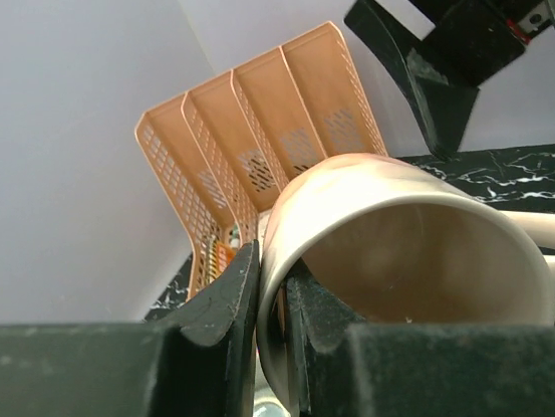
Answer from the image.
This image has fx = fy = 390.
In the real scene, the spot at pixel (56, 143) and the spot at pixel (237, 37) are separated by 39 cm, point to point.
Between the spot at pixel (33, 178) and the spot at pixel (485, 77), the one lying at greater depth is the spot at pixel (33, 178).
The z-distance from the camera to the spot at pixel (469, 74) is 26 cm.
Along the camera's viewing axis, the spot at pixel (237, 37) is 78 cm out.
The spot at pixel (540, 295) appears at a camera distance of 12 cm.
